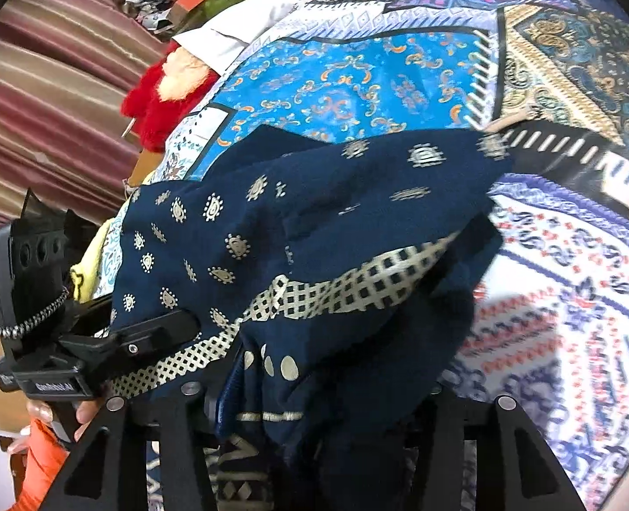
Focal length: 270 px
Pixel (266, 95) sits 22.9 centimeters from the camera.
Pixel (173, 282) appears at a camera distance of 12.0 centimeters.
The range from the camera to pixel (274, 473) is 6.3 centimeters.
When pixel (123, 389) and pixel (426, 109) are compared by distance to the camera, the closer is pixel (123, 389).
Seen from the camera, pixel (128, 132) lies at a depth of 73.0 centimeters.
